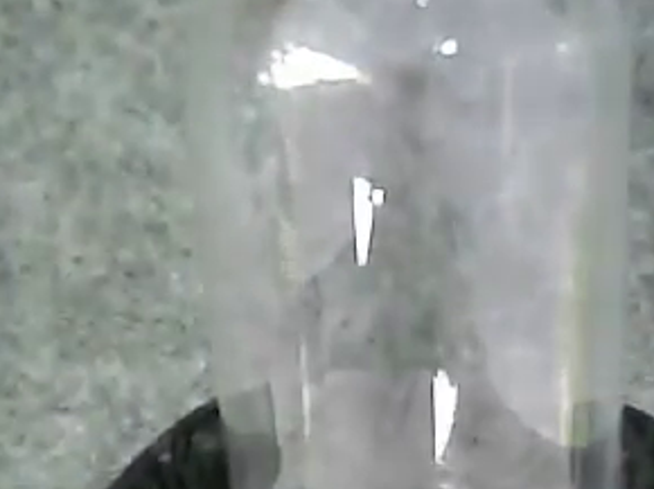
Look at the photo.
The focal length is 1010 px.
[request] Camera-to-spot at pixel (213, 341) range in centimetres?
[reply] roughly 13.2 centimeters
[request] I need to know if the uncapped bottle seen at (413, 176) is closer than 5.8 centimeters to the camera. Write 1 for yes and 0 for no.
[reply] 0
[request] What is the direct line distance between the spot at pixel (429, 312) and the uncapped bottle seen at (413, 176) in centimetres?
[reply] roughly 1.7 centimeters
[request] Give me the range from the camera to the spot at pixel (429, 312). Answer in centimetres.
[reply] roughly 12.7 centimeters
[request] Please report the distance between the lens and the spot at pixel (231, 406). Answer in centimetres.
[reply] roughly 13.0 centimeters
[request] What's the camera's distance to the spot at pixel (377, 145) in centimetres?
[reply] roughly 12.2 centimeters
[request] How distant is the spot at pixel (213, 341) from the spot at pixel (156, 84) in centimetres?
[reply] roughly 3.3 centimeters
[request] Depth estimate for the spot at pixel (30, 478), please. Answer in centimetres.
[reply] roughly 14.0 centimeters
